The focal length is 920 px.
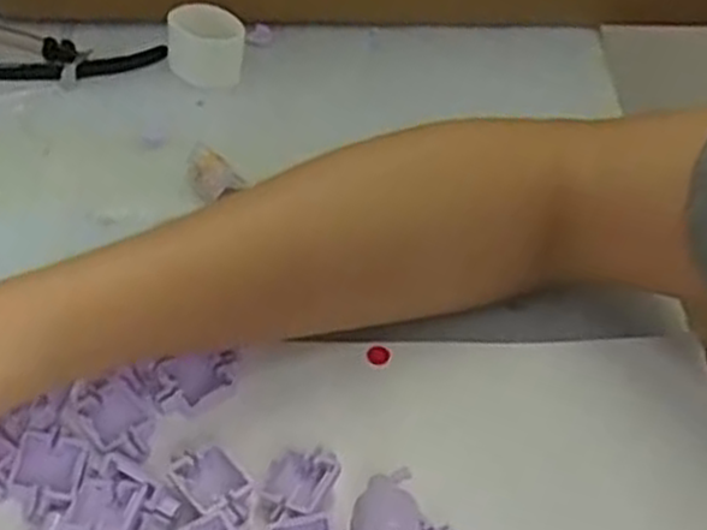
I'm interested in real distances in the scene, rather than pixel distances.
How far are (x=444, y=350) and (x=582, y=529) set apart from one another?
73 mm

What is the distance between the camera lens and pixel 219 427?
29.2cm

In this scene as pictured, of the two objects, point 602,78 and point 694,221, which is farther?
point 602,78

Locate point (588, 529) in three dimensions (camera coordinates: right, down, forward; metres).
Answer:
(0.071, 0.081, 0.283)

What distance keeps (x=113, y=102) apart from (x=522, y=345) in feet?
0.65

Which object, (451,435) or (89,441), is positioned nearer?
(89,441)

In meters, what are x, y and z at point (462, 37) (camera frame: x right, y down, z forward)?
(0.050, -0.106, 0.445)

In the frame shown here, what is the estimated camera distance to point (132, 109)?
39.0 centimetres

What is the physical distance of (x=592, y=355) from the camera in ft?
1.05

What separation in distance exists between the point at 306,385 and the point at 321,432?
1.7cm

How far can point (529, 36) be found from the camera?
449 millimetres

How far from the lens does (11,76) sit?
389mm

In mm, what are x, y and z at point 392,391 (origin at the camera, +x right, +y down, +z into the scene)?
(13, 43, 310)

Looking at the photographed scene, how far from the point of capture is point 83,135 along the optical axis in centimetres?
37.7

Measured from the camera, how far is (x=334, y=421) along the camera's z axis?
11.81 inches

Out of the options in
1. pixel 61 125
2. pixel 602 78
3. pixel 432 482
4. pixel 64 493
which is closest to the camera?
pixel 64 493

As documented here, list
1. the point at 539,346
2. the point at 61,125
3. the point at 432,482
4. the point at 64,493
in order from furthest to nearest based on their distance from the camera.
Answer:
1. the point at 61,125
2. the point at 539,346
3. the point at 432,482
4. the point at 64,493

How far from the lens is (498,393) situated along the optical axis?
31.1 cm

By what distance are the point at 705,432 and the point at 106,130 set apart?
0.831 ft

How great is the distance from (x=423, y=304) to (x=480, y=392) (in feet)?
0.12

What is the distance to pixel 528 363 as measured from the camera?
31.8cm

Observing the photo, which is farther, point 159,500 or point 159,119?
point 159,119

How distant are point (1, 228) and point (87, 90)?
3.29 inches
